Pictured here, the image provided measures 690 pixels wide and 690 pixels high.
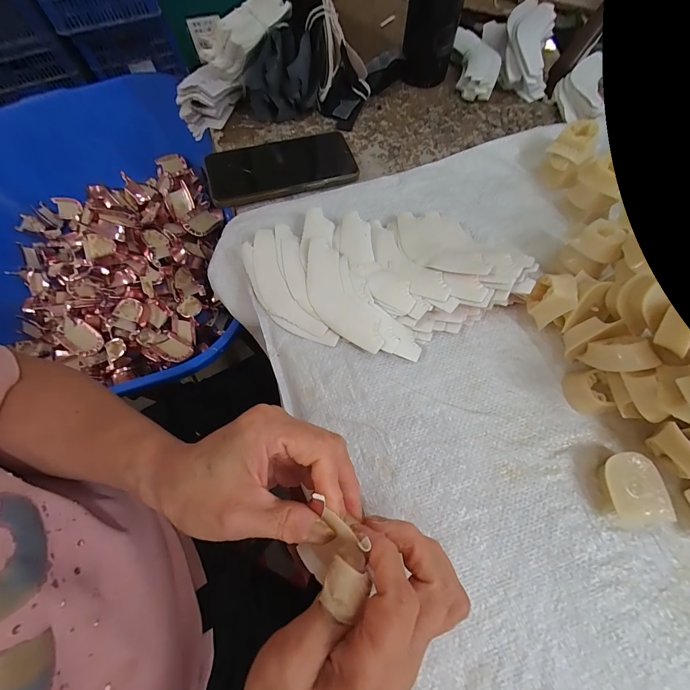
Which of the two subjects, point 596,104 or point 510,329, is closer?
point 510,329

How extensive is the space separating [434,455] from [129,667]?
0.232m

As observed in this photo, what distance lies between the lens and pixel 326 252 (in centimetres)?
29.0

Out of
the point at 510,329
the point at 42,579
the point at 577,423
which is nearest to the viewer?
the point at 42,579

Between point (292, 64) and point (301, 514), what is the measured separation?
1.467 feet

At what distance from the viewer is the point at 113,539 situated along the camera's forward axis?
0.211 metres

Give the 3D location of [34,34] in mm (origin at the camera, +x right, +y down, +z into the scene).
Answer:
(-1073, -1073, 1094)

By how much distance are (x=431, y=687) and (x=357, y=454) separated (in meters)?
0.143

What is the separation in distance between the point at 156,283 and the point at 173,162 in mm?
366

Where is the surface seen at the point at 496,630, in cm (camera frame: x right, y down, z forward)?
(9.8, 18.5, 20.5)

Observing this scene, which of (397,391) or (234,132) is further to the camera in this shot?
(234,132)

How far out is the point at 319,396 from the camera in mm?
264

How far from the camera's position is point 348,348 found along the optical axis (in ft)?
0.919

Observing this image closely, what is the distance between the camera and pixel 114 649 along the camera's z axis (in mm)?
185

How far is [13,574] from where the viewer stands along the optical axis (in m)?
0.153

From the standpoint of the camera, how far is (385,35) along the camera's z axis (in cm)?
51.2

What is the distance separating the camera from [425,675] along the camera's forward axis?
19.7cm

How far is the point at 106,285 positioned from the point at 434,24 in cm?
54.9

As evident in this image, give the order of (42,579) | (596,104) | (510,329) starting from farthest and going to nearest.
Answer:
(596,104) > (510,329) > (42,579)

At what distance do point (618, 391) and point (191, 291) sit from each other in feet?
1.591

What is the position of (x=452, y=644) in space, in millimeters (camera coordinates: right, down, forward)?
(69, 192, 202)

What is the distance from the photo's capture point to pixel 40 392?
8.41 inches

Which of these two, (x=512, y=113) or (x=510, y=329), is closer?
(x=510, y=329)
